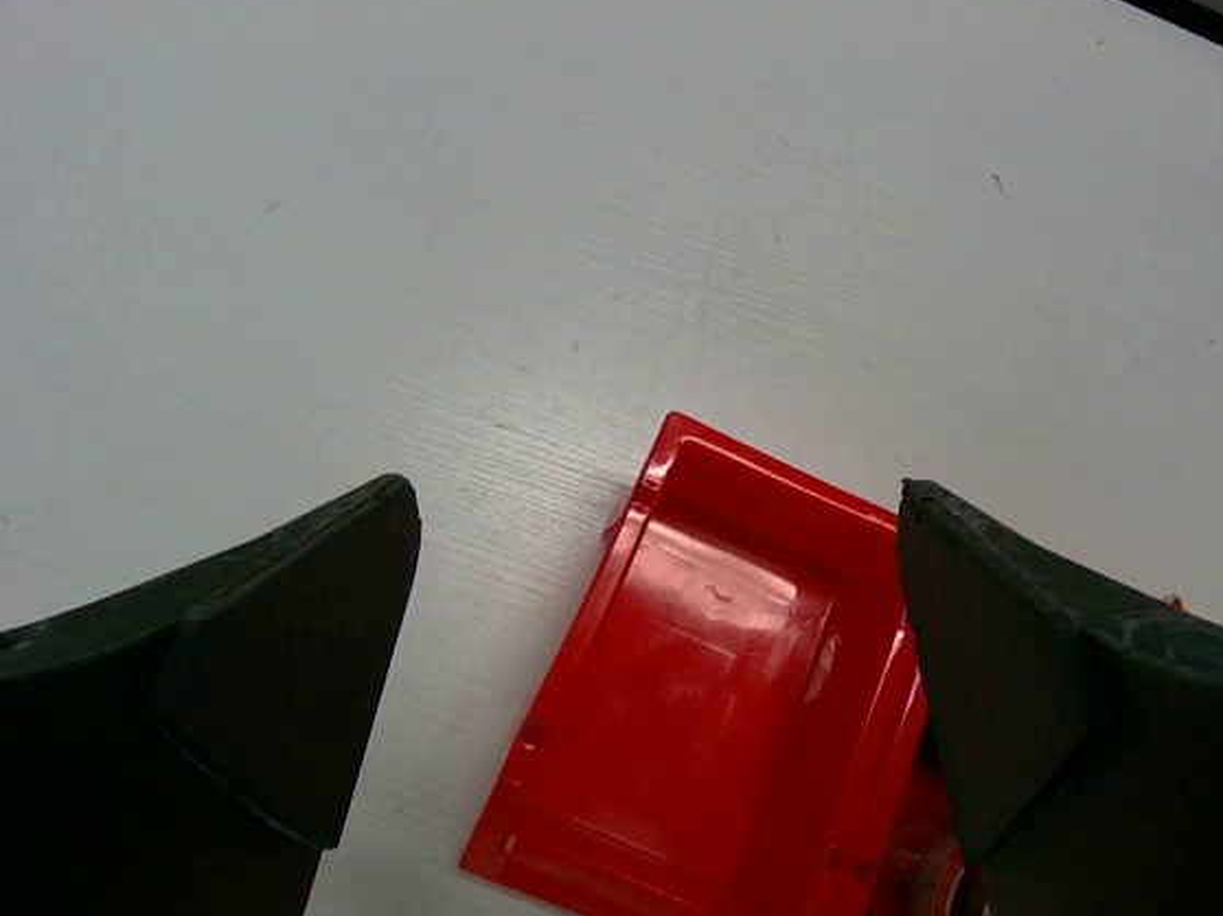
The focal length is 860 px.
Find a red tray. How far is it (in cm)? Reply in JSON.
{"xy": [713, 752], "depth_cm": 36.3}
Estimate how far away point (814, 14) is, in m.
0.492
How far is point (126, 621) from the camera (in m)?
0.083
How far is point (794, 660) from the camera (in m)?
0.381
